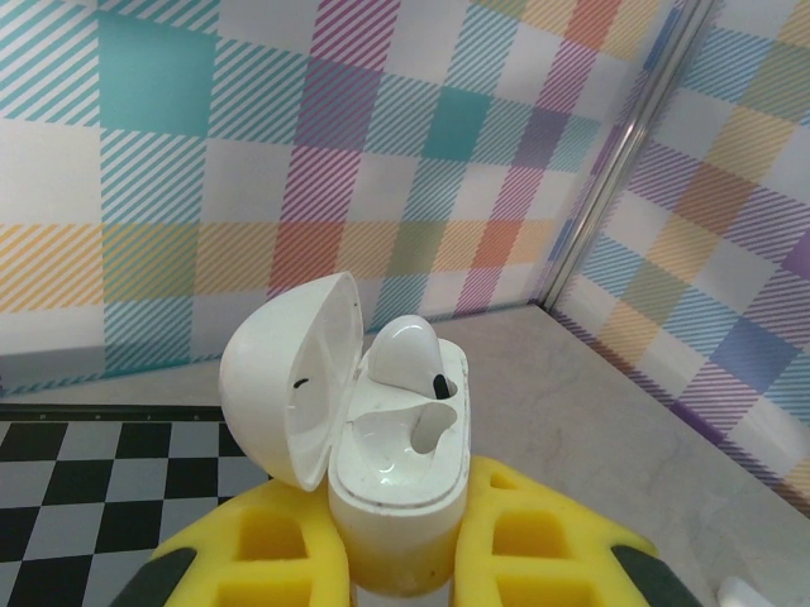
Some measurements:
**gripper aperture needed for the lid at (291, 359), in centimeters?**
Around 2.1 centimeters, I'd say.

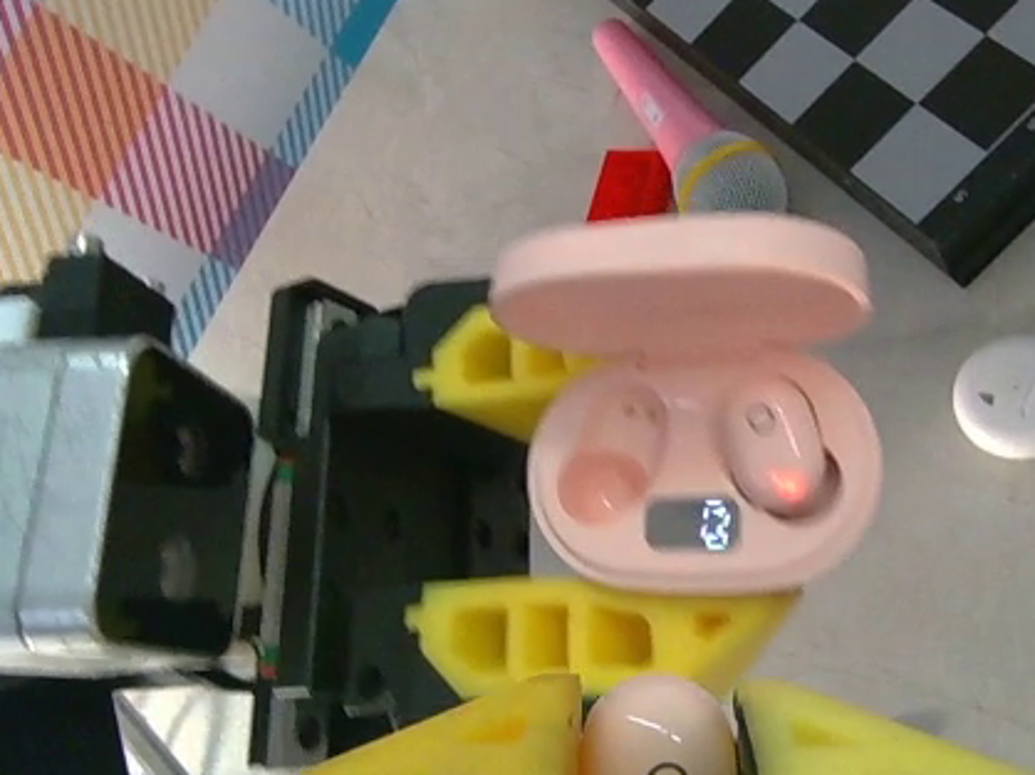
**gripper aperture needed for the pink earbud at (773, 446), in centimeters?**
Around 1.5 centimeters, I'd say.

